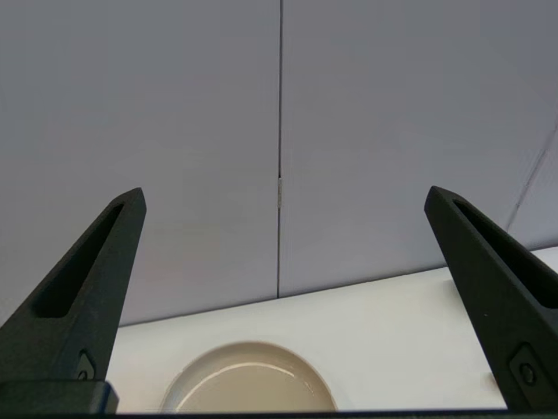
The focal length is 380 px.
As the crow flies, the spot at x=512, y=155 to the plate at pixel x=248, y=380 is 478 millimetres.
Measured from the camera, the plate at pixel x=248, y=380 is 490 millimetres away.
For the spot at x=454, y=304 versus the spot at x=446, y=362, closer to the camera is the spot at x=446, y=362.
